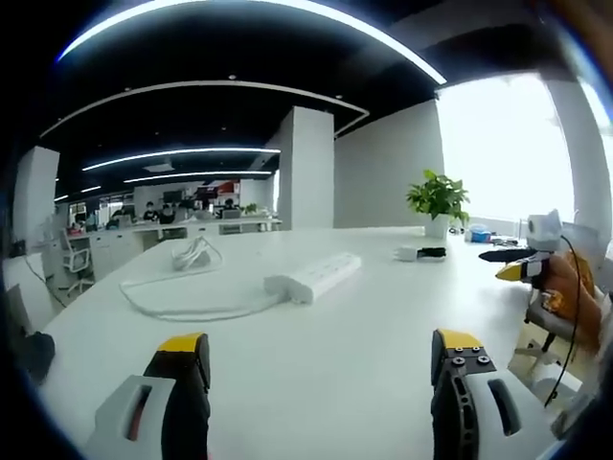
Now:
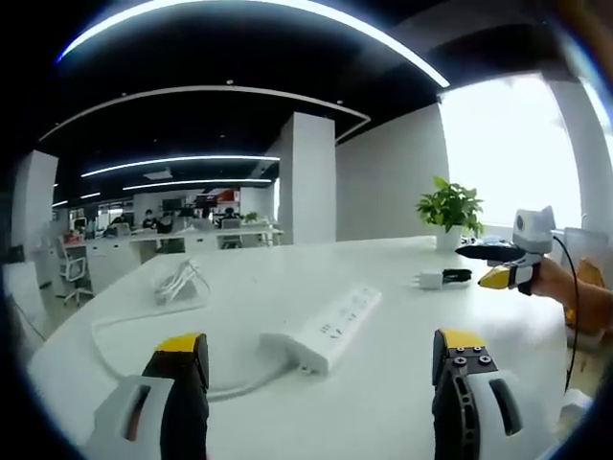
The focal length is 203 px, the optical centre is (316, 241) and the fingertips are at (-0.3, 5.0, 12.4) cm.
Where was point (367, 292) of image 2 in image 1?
[350, 257]
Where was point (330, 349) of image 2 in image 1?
[315, 283]
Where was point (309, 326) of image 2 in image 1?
[301, 271]
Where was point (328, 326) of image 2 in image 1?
[314, 272]
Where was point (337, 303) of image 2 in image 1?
[324, 262]
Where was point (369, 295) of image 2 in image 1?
[351, 259]
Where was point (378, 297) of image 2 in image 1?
[358, 260]
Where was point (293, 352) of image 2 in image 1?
[287, 287]
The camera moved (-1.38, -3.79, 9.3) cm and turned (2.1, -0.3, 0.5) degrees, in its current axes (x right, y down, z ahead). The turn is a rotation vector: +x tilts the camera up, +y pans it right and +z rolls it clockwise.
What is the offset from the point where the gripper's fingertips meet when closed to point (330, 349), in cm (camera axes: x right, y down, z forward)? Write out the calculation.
Same point in image 1: (315, 283)
Lens distortion: too large to triangulate
Depth ~ 18.6 cm
Right of the camera ~ 1.5 cm
Down from the camera ~ 11.0 cm
From the fingertips = (right, down, depth) - fingertips = (1.5, 11.0, 18.6) - (-0.3, 5.0, 12.4) = (1.8, 6.0, 6.2) cm
Between the fingers? no
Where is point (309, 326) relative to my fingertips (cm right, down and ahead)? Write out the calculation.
Same point in image 1: (301, 271)
Lens distortion: too large to triangulate
Depth ~ 21.5 cm
Right of the camera ~ -0.7 cm
Down from the camera ~ 9.7 cm
From the fingertips = (right, down, depth) - fingertips = (-0.7, 9.7, 21.5) - (-0.3, 5.0, 12.4) = (-0.4, 4.7, 9.1) cm
Between the fingers? no
